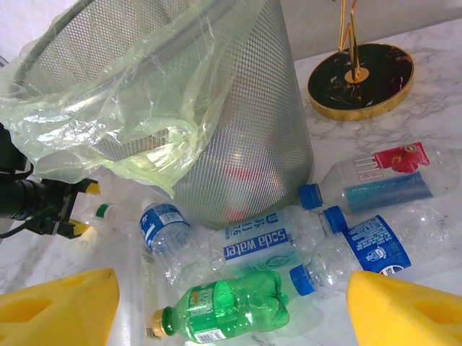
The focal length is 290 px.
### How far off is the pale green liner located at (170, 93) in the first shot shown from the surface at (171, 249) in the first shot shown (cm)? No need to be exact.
24 centimeters

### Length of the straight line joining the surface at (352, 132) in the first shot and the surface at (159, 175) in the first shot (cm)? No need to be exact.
30 centimeters

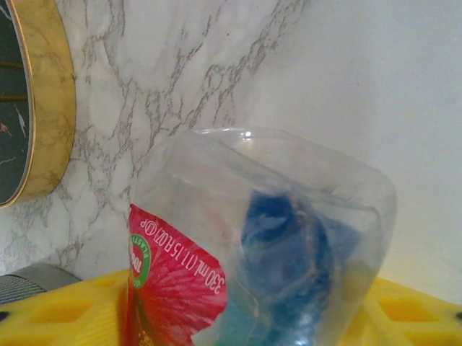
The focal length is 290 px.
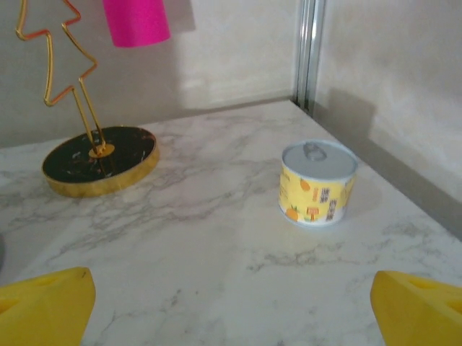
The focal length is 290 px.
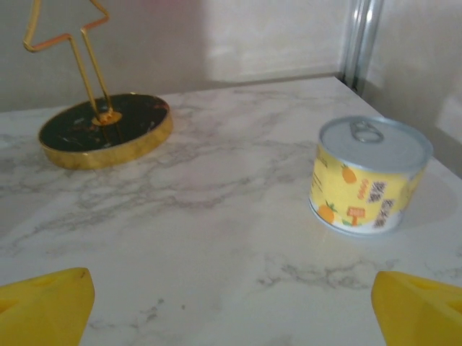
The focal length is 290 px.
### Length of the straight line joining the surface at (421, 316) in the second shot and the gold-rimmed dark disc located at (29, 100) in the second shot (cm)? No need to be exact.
17 centimeters

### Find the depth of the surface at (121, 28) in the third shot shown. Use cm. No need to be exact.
37 centimeters

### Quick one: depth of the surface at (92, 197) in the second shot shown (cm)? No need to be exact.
15 centimeters

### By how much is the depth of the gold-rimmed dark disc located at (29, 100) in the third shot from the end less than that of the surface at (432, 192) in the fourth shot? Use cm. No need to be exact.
12 centimeters

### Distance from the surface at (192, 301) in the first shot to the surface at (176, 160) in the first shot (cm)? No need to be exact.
17 centimeters

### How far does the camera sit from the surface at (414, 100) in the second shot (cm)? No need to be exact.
7 centimeters

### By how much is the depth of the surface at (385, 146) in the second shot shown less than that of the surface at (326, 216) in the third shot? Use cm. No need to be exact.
20 centimeters

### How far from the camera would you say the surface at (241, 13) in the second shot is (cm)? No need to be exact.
9 centimeters

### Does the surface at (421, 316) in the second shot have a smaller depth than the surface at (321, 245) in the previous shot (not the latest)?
yes

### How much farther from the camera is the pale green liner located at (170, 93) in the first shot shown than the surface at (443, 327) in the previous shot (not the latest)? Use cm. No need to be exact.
11 centimeters

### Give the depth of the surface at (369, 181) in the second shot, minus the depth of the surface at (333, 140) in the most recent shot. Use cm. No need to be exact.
-12 centimeters

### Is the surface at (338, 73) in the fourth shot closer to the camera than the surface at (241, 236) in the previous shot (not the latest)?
no

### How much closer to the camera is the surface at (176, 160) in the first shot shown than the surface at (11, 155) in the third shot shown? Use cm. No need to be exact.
22 centimeters

